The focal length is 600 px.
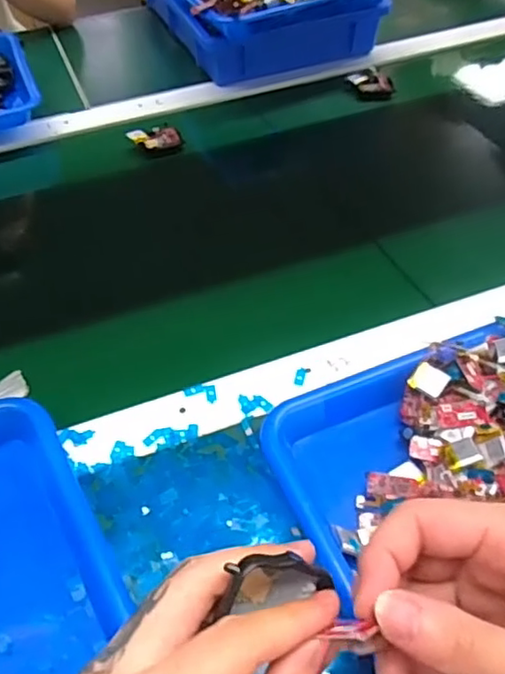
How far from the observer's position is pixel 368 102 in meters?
0.71

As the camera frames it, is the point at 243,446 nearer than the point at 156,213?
Yes

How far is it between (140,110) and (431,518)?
616mm

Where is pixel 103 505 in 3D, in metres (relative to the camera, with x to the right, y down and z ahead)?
(-0.096, 0.108, 0.380)

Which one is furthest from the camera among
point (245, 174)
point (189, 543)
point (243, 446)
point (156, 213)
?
point (156, 213)

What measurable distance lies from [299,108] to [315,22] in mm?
103

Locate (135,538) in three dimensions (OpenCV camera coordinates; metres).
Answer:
(-0.072, 0.124, 0.366)

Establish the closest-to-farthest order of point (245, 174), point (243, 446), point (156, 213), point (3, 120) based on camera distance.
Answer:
point (243, 446), point (3, 120), point (245, 174), point (156, 213)

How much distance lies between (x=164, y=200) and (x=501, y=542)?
84.1cm

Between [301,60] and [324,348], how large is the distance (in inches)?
17.66

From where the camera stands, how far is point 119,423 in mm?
419

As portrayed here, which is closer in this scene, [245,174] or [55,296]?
[245,174]

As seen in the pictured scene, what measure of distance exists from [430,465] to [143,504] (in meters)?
0.18

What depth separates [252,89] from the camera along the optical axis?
0.72m

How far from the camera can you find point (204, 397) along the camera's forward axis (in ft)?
1.42

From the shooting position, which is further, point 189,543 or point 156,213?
point 156,213

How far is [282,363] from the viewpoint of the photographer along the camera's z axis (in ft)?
1.49

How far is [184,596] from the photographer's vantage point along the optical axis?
0.21 m

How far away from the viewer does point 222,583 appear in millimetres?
215

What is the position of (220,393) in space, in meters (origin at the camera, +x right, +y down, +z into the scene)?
(-0.024, 0.041, 0.435)

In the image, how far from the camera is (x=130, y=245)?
1018 millimetres

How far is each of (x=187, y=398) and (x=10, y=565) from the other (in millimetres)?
156

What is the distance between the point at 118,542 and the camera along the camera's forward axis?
0.36 m
